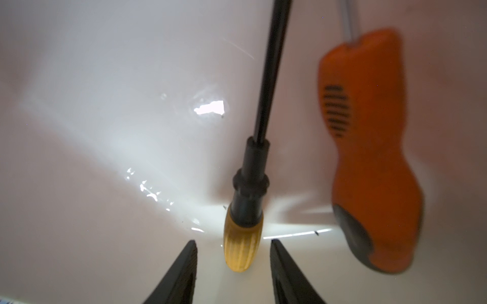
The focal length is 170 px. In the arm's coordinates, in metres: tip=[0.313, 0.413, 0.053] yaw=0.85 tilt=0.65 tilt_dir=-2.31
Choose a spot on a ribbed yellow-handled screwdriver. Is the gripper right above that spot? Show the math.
Ribbed yellow-handled screwdriver: at (243, 237)
Going straight down, the gripper lands at: (242, 244)
Error right in the image ≈ 0.000 m
Error up in the image ≈ 0.006 m
Image right, in the arm's axes = (cos(yaw), sin(yaw)) = (cos(0.85), sin(0.85)) = (0.660, 0.751)
Image up, in the arm's axes = (-sin(yaw), cos(yaw)) = (-0.751, 0.660)
Move = error right × image right + error up × image up = 0.000 × (0.660, 0.751) + 0.006 × (-0.751, 0.660) = (-0.005, 0.004) m
Goal = tip + move = (0.313, 0.413) + (-0.005, 0.004) = (0.308, 0.417) m
Distance to move = √((-0.005)² + 0.004²) = 0.006 m
Lined up (within 0.02 m)? 0.006 < 0.02, so yes
